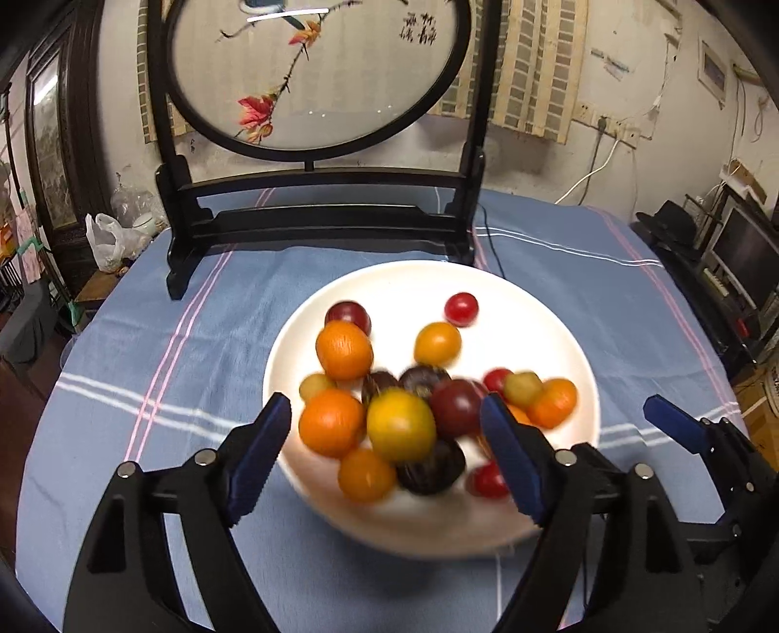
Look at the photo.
Question: Could the gripper sweep through the whole left half of the photo and hit the part of the white plate near column 515, row 332?
Answer: no

Question: Where, right or left, would the white plate near column 515, row 332 be in a top-bottom flipped copy of the picture?
Answer: right

